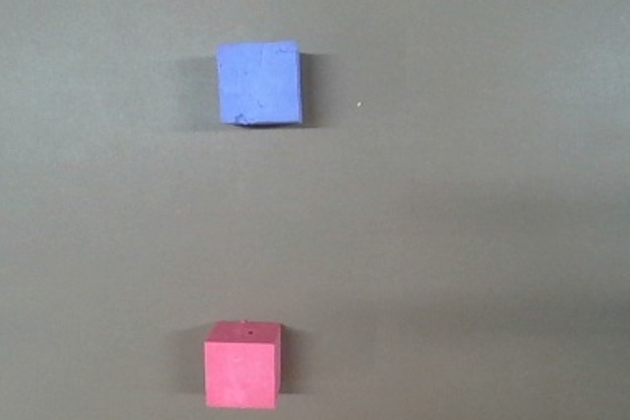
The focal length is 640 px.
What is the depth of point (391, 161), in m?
0.553
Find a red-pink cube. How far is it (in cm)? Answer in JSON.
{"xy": [241, 350], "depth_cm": 53.7}
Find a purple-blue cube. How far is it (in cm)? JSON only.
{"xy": [260, 74], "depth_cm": 48.4}
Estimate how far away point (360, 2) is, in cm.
52.4
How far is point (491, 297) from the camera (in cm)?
57.9
